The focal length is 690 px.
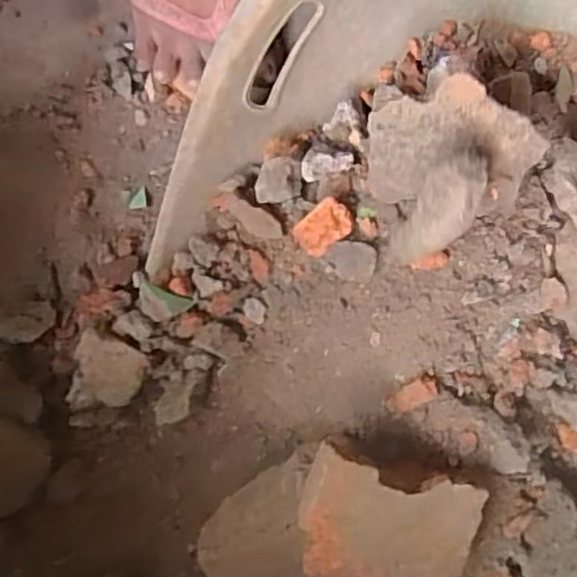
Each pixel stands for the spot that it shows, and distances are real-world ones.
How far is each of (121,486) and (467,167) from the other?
331mm

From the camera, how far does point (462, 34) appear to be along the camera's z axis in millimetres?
481

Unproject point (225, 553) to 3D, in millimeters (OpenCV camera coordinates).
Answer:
(-35, 164, 478)

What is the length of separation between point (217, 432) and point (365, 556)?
146 mm

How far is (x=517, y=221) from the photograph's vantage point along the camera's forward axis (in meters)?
0.451

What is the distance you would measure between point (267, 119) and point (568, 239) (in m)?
0.229

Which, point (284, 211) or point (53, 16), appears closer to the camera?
point (284, 211)

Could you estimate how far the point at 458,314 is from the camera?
1.487 feet

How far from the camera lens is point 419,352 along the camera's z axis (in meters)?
0.459

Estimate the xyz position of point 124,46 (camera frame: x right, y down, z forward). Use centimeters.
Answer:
(-12.9, -19.8, 56.6)

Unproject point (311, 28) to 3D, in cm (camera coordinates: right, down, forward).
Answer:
(1.7, -18.4, 47.0)

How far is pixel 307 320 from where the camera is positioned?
0.490 meters

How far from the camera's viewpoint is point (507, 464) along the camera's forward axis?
43.9 centimetres

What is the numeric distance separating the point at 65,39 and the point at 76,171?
113mm

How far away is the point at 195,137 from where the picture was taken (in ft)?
1.614

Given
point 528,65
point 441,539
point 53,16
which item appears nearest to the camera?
point 441,539

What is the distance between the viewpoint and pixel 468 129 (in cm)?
40.1

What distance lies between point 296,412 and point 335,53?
259mm

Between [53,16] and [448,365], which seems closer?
[448,365]

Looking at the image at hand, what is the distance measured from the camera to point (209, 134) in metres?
0.492

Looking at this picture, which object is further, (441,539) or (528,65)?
(528,65)

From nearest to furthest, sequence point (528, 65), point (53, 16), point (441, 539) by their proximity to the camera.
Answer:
point (441, 539) → point (528, 65) → point (53, 16)

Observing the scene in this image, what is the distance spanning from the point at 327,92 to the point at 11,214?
261 mm
